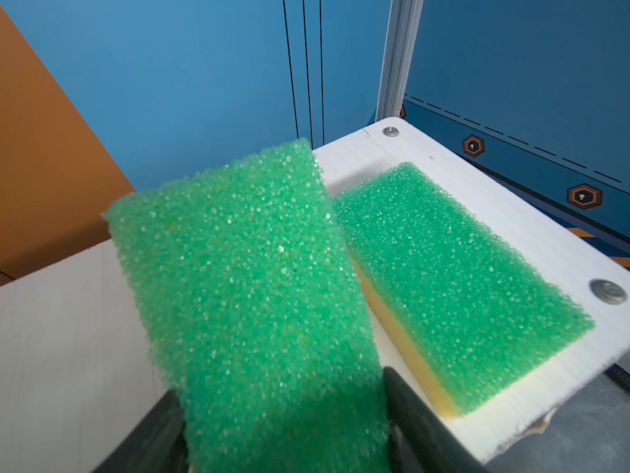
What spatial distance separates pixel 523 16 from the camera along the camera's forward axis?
1.425 ft

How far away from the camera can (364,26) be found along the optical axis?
20.48 inches

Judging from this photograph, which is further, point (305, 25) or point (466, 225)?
point (305, 25)

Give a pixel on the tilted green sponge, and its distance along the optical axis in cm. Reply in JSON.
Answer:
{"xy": [249, 286], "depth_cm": 8.0}

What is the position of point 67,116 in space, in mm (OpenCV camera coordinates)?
(-300, -137, 291)

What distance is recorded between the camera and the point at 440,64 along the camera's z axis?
1.839 feet

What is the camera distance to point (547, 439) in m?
0.400

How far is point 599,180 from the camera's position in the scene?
1.566 ft

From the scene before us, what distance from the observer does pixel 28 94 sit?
25.9cm

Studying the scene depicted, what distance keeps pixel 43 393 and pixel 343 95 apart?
62.7cm

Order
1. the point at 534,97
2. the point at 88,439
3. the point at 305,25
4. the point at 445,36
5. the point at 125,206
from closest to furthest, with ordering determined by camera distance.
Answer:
the point at 125,206 → the point at 88,439 → the point at 305,25 → the point at 534,97 → the point at 445,36

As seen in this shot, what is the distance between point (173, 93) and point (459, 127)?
1.850 ft

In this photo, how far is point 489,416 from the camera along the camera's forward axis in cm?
11.7

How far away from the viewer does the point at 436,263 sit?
0.443 feet

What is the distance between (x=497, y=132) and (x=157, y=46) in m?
0.602

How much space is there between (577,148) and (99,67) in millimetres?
710

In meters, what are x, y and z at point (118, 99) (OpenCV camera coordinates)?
(-0.255, -0.166, 0.318)

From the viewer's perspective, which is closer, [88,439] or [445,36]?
[88,439]
